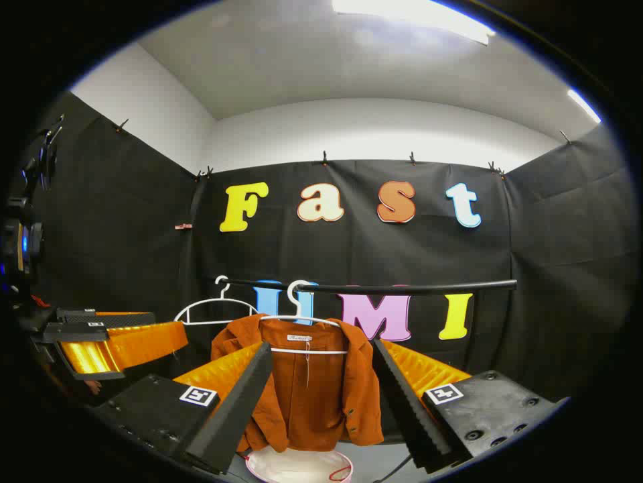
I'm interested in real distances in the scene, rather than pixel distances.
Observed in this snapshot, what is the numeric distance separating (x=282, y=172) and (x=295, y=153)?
1.815ft

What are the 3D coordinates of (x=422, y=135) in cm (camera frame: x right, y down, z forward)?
(85.0, -102.5, 145.8)

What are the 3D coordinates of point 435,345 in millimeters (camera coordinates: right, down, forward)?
(545, 557, 798)

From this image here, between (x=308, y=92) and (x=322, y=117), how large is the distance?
445 millimetres

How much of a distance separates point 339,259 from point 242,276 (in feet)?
1.612

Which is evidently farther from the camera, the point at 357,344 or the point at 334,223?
the point at 334,223

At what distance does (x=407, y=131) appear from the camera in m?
1.492

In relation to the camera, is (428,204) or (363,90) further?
(363,90)

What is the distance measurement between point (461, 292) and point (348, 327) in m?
0.280

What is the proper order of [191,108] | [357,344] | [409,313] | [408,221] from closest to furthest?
[357,344] → [409,313] → [408,221] → [191,108]

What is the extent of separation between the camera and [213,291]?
1007mm

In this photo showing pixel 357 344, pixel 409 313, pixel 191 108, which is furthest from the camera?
pixel 191 108

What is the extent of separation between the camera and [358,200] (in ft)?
3.437

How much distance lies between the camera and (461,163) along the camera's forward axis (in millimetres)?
1054

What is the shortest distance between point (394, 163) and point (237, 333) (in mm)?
1161

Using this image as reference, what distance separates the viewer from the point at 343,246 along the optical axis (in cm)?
99.5

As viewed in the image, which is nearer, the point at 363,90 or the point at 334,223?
the point at 334,223

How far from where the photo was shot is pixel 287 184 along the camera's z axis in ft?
3.678

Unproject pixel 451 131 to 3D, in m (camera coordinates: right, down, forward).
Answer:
(1.170, -1.136, 1.433)

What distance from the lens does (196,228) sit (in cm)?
111.0

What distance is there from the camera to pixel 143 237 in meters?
0.814

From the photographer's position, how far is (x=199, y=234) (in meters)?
1.097

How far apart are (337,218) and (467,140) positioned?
5.170 ft
